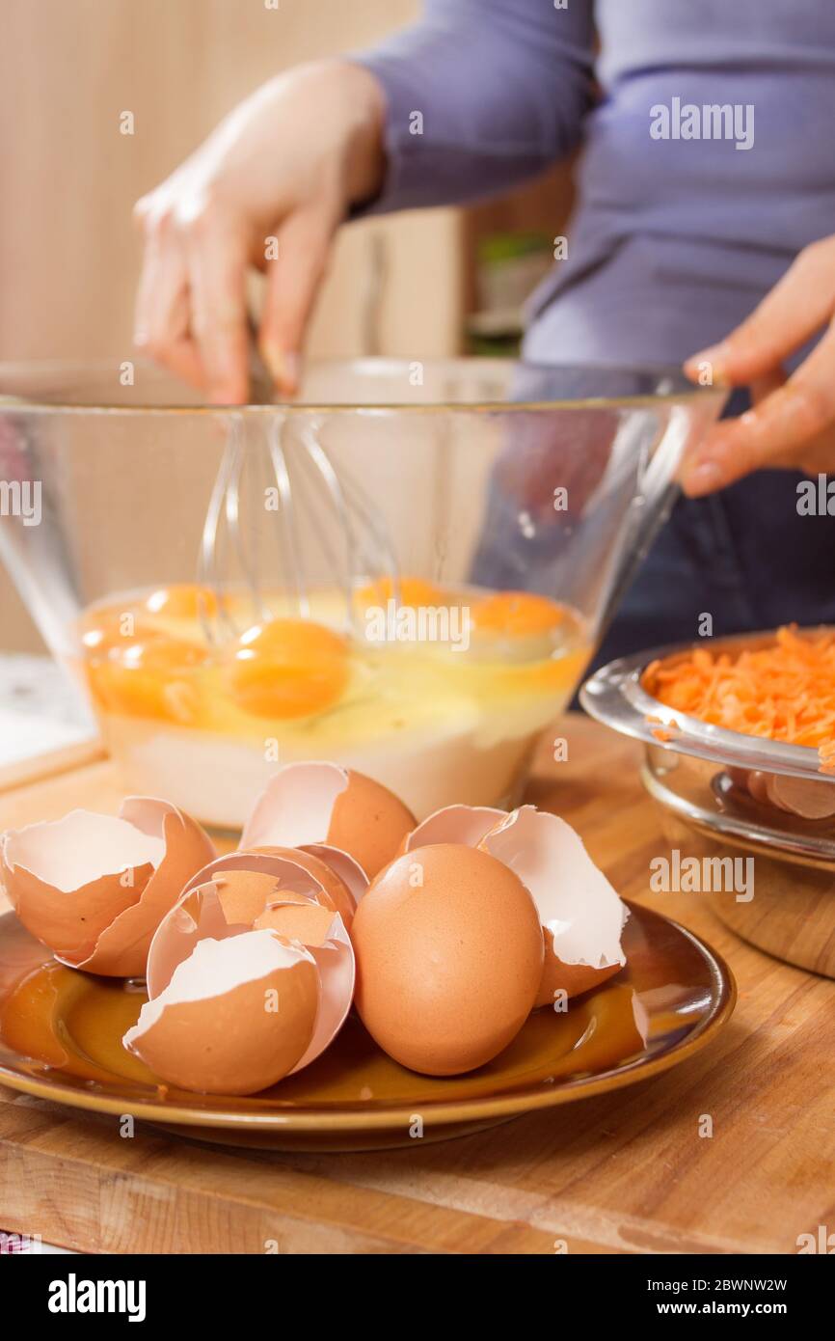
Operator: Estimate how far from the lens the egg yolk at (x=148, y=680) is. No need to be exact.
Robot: 74 cm
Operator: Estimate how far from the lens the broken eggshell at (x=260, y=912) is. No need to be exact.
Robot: 56 cm
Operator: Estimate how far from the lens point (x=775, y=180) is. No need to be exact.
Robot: 91 cm
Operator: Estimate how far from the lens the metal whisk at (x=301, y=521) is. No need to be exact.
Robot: 82 cm
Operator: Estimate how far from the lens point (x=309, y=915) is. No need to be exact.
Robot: 56 cm
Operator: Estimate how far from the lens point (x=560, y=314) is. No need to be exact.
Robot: 99 cm
